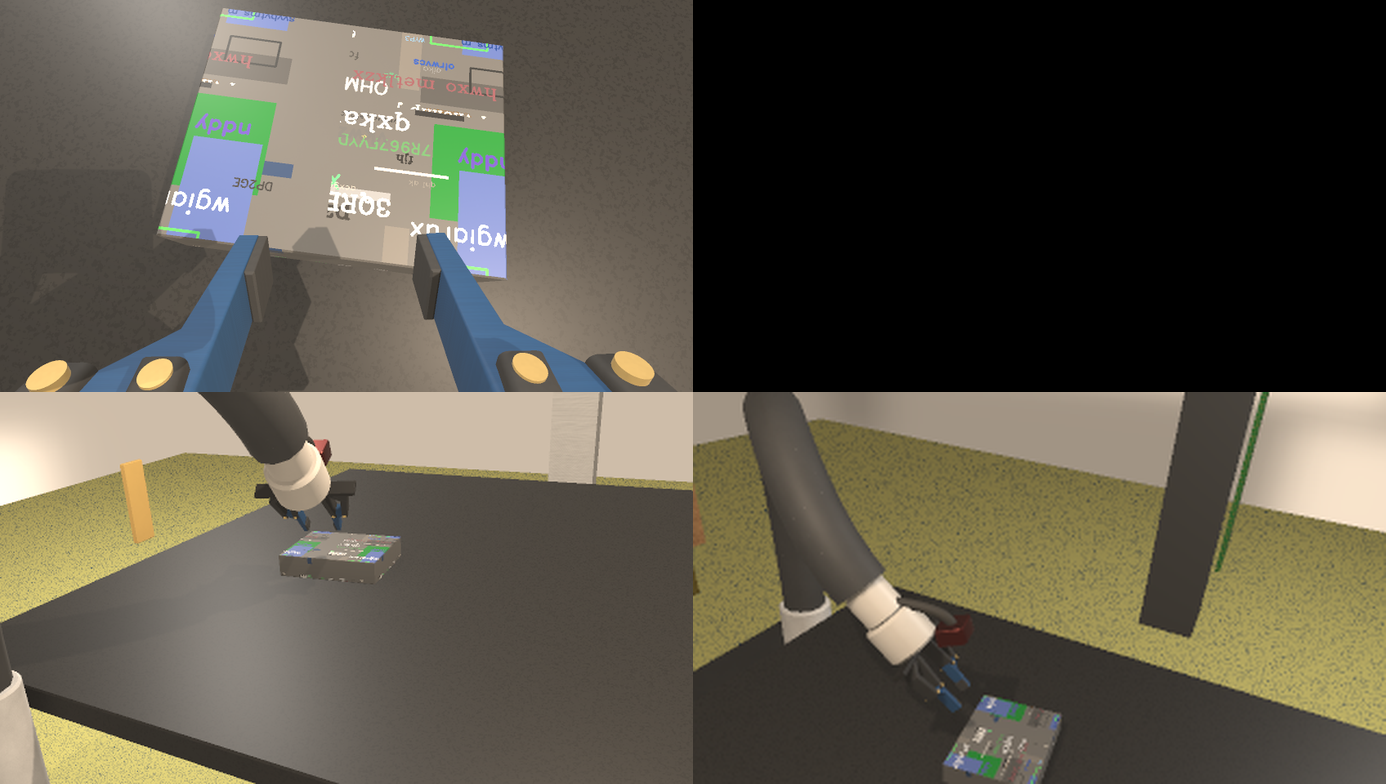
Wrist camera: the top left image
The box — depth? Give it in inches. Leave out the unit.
6.0
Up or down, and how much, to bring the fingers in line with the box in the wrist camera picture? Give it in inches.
0.3 up
